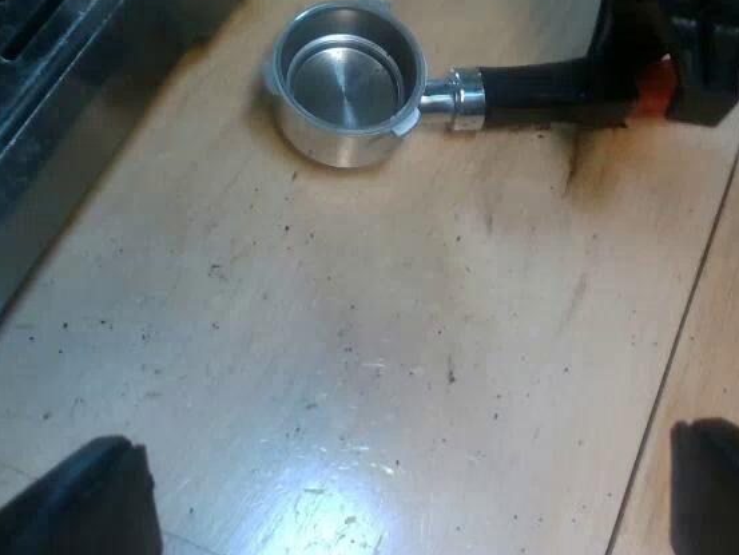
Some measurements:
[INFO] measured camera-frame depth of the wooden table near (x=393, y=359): 31.6 cm
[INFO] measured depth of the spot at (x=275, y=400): 30.0 cm
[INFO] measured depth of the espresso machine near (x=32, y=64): 27.0 cm
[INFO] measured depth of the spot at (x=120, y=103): 30.0 cm
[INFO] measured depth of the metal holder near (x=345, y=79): 34.8 cm
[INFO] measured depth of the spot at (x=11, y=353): 28.8 cm
